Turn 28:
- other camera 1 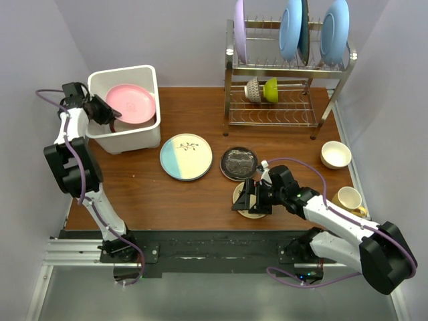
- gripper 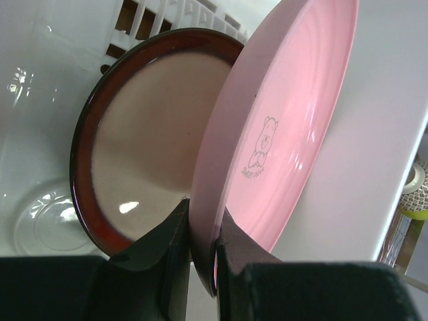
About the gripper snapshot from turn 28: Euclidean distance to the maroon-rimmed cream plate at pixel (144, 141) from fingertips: 7.7 cm
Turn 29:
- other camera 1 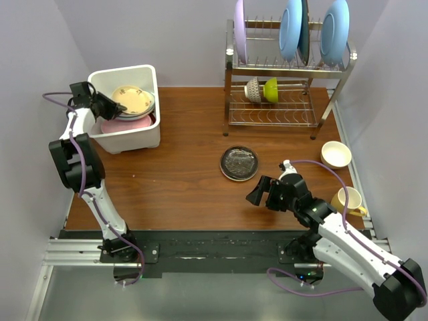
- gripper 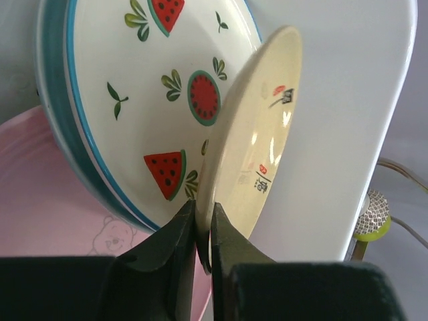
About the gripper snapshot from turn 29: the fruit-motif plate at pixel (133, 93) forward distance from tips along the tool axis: 4.5 cm
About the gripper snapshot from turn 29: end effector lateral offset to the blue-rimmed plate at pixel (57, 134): 6.3 cm left
